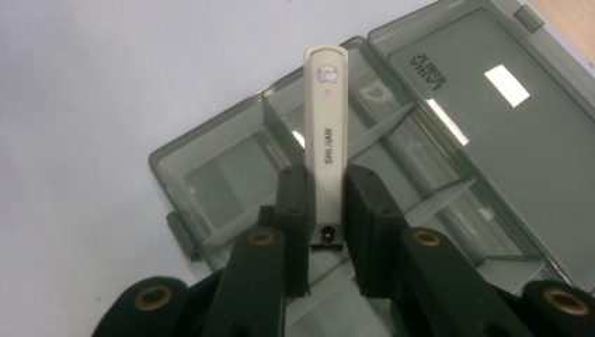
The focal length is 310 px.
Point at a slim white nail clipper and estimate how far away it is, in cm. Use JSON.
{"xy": [324, 66], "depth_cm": 8.4}
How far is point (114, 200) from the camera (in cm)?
17.6
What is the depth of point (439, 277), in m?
0.056
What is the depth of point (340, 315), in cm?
16.7
